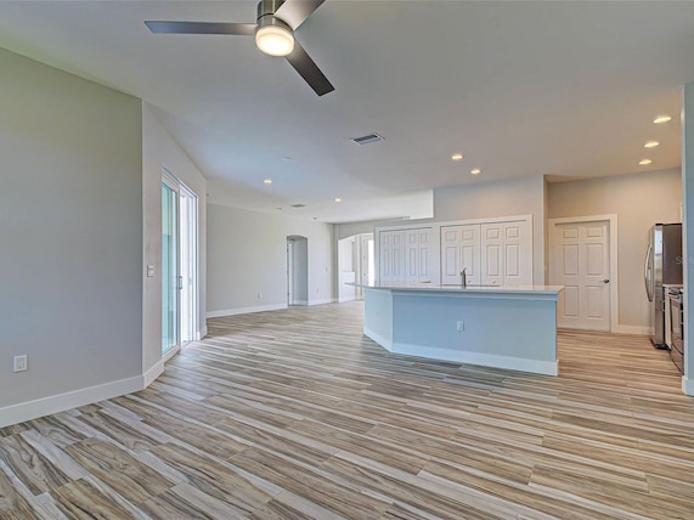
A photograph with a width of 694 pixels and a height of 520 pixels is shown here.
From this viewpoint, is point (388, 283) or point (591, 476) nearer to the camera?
point (591, 476)

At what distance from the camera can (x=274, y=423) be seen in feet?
8.57

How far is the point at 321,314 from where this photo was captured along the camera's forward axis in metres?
9.06

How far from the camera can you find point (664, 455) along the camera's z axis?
2240 millimetres

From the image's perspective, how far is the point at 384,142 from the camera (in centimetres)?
449

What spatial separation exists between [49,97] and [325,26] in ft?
7.66

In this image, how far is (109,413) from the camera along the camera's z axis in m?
2.74

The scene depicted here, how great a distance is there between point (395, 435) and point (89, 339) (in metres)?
2.67

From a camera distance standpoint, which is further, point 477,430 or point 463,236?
point 463,236

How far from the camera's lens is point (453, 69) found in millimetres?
2867

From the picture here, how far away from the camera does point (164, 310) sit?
451 centimetres

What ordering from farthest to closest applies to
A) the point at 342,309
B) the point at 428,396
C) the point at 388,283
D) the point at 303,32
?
the point at 342,309
the point at 388,283
the point at 428,396
the point at 303,32

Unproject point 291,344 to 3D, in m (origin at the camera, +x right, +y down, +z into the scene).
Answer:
(-0.87, 1.30, 5.38)

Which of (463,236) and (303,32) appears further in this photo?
(463,236)

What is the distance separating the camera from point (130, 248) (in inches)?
126

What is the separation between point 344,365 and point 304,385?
84 cm

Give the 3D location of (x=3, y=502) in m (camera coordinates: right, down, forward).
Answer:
(-1.75, 1.23, 1.70)

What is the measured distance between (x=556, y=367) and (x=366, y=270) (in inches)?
396

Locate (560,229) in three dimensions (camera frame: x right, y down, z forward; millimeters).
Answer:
(3996, -583, 6798)

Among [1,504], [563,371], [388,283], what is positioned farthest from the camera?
[388,283]

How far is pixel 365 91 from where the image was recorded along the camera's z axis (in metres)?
3.18

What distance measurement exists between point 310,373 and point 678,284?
16.2ft

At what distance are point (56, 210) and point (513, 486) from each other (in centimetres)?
374
